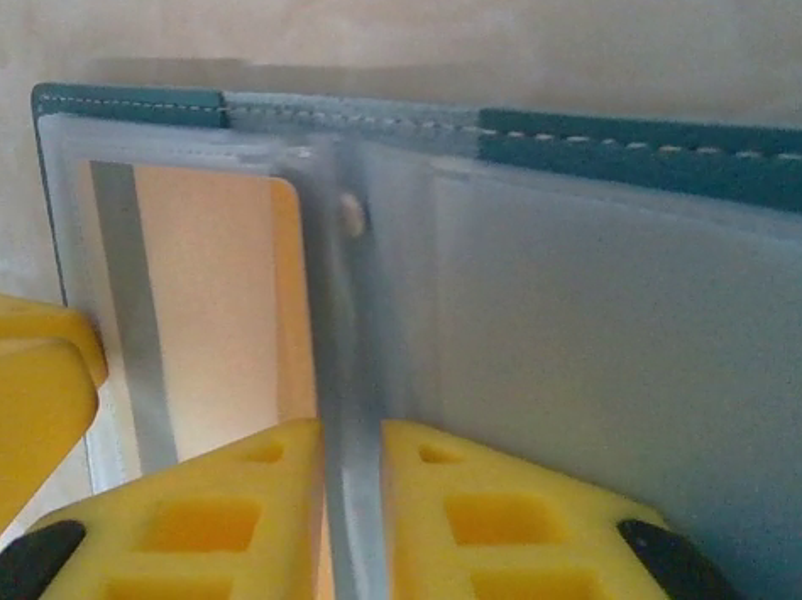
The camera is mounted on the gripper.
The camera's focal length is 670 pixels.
Operator: Looking at this wrist-camera photo, should the end effector go up or down to be pointed right at the stitched card holder at (691,159)?
Robot: Up.
Operator: left or right of the jaws: the stitched card holder at (691,159)
Robot: Right.
